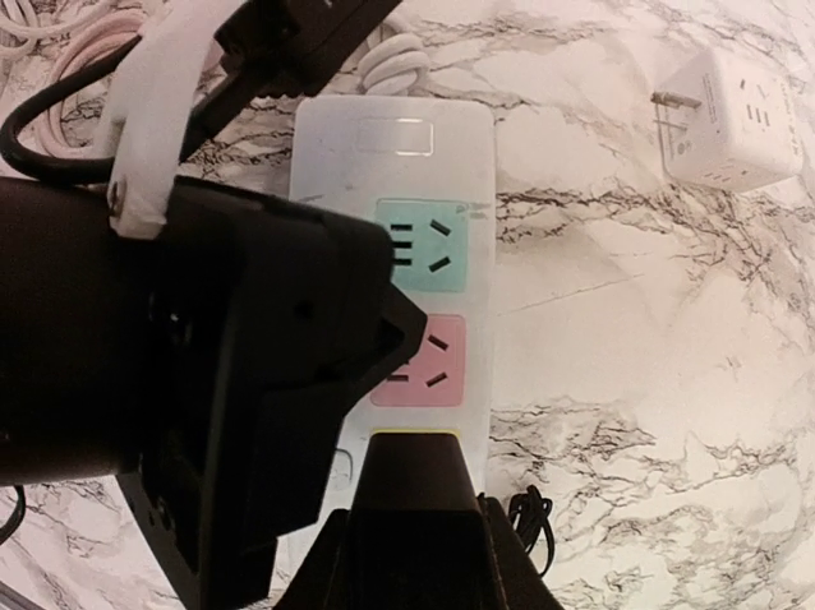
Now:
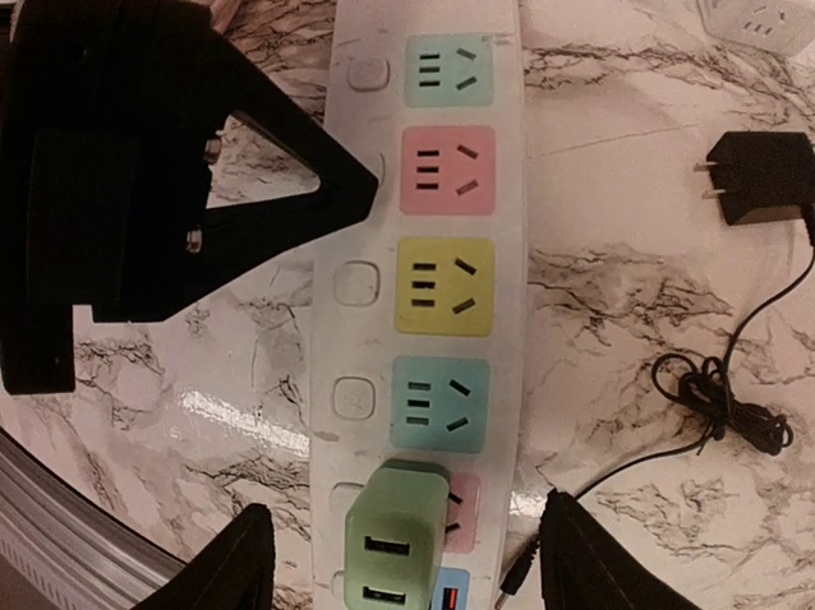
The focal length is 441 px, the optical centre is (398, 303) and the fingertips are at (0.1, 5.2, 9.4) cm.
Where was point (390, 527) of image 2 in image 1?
out of view
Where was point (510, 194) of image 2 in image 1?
[477, 383]
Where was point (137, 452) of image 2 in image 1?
[100, 577]
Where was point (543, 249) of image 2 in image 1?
[495, 407]
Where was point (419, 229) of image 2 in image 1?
[389, 419]
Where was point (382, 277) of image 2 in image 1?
[355, 465]
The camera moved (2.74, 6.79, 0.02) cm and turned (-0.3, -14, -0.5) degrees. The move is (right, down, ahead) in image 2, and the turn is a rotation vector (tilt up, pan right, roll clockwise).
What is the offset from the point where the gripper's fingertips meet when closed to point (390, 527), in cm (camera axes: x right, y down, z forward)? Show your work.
Same point in image 1: out of view, so can't triangulate
Depth ≈ 11.0 cm
Right of the camera ≈ -0.2 cm
Down from the camera ≈ 6.1 cm
Offset = (right, down, depth) − fingertips = (-0.2, 6.1, 11.0) − (0.1, 5.2, 9.4) = (-0.3, 0.9, 1.6) cm
Between the fingers? maybe
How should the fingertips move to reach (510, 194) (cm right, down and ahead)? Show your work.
Same point in image 1: (477, 383)
Lens distortion: small
Without the rotation = (477, 383) rotated by (0.3, 14, 0.5) degrees = (595, 388)
Shift in y = 388 − 194 = 194 px
Pixels from centre = 388 − 303 = 85 px
Depth = (focal length × move down − pixels from centre × move ahead) / shift = (441 × 6.79 − 85 × 0.02) / 194 = (2994.39 − 1.7) / 194 = 2992.69 / 194 = 15.4 cm
Right of the camera ≈ 4.1 cm
Down from the camera ≈ -4.0 cm
Offset = (right, down, depth) − fingertips = (4.1, -4.0, 15.4) − (0.1, 5.2, 9.4) = (4.0, -9.2, 6.0) cm
Between the fingers? no
